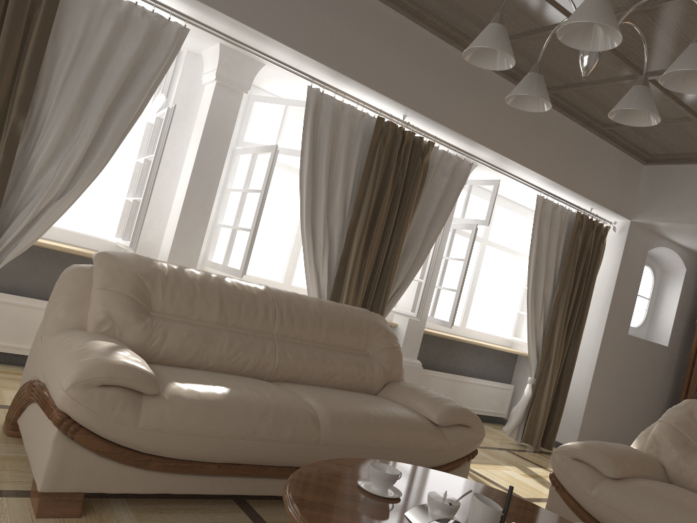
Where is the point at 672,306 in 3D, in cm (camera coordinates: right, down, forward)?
(349, 49, 650)

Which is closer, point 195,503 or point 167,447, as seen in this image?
point 167,447

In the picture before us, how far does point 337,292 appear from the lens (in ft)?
13.6

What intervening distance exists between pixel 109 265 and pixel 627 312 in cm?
501

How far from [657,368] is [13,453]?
6.06 meters

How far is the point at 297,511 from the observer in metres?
1.63

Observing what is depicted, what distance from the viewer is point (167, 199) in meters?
4.21

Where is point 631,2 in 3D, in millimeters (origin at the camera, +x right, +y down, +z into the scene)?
(1550, -1416, 3301)

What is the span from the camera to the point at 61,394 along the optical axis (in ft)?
6.57

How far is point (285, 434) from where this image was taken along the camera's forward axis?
2472 mm

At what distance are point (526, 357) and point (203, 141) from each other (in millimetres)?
4156

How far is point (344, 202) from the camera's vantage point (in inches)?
164

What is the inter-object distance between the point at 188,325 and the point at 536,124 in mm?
3399

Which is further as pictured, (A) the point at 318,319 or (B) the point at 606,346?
(B) the point at 606,346

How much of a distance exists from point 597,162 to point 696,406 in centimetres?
273

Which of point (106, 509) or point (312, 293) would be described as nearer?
point (106, 509)

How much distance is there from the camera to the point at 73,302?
8.61 ft

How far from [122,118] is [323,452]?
2.08m

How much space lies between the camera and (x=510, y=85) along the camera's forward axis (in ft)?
15.4

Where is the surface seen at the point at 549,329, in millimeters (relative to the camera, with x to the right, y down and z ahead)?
(1824, 614, 5473)

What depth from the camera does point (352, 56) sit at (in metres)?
3.87

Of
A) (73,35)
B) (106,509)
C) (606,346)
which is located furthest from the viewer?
(606,346)

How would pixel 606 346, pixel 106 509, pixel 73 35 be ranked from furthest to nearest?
pixel 606 346 → pixel 73 35 → pixel 106 509
